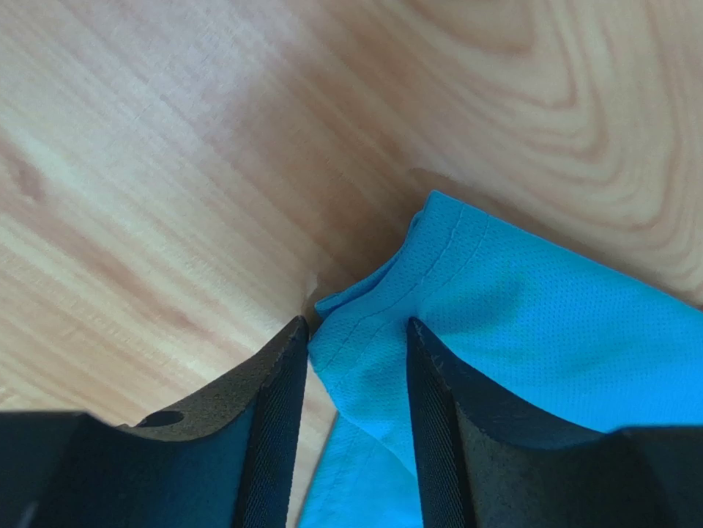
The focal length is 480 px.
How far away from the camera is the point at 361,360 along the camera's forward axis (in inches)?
6.09

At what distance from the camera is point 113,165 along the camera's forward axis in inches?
4.85

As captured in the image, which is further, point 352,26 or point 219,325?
point 219,325

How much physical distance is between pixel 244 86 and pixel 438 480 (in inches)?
3.84

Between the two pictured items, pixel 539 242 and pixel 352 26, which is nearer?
pixel 352 26

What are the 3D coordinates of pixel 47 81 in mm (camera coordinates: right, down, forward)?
(-72, -43, 112)

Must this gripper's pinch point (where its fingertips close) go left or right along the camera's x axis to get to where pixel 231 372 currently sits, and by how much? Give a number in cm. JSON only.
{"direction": "left", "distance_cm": 2.7}

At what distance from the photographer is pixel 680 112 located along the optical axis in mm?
124

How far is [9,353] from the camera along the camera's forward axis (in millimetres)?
152

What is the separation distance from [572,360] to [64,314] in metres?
0.164

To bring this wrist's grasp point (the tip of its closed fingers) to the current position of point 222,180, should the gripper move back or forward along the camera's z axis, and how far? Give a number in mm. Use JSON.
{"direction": "back", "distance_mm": 22}

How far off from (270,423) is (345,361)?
0.069m

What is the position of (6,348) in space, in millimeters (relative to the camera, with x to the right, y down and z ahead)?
(-109, 27, 151)

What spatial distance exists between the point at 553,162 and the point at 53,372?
16.8 centimetres

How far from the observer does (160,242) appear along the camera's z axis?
0.135m

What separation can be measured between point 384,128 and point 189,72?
4.9 cm

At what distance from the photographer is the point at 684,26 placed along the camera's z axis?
11.4 cm

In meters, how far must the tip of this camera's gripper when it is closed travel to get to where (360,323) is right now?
0.002

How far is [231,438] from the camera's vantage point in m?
0.063

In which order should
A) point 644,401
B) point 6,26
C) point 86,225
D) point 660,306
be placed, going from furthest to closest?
point 644,401
point 660,306
point 86,225
point 6,26

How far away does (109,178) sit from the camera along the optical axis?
0.410ft

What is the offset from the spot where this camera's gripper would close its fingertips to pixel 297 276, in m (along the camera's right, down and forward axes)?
(-0.018, -0.017, -0.006)

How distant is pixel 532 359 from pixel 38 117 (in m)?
0.159

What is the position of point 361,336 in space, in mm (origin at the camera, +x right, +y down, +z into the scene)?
(3, 23, 151)

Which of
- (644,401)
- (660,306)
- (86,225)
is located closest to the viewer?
(86,225)

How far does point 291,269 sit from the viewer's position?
142 millimetres

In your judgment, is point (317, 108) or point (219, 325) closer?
point (317, 108)
